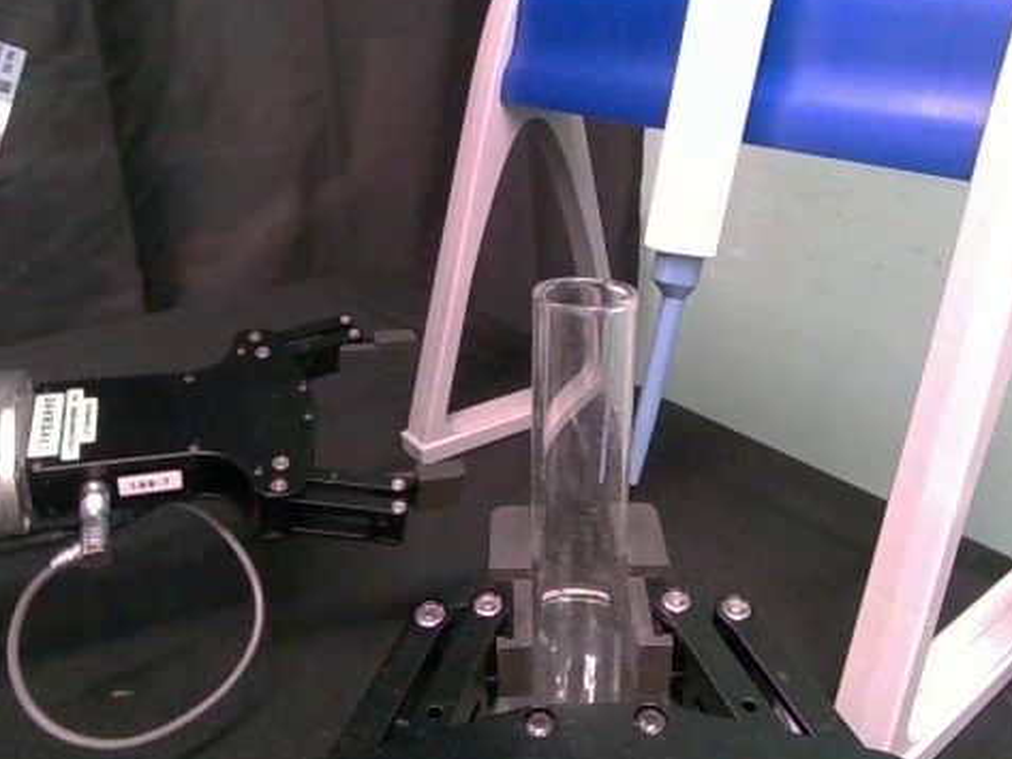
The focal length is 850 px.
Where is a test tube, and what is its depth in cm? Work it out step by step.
Pixel: (585, 315)
Edge pixels: (531, 490), (625, 491)
Apparent span = sqrt((625 - 531)^2 + (491 - 490)^2) = 94 px
Real span: about 1.5 cm
Distance from the camera = focal length * real span / apparent span = 850 * 1.5 / 94 = 13.6 cm
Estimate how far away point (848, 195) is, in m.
0.775
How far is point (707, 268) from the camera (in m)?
0.933
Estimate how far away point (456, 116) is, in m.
0.834
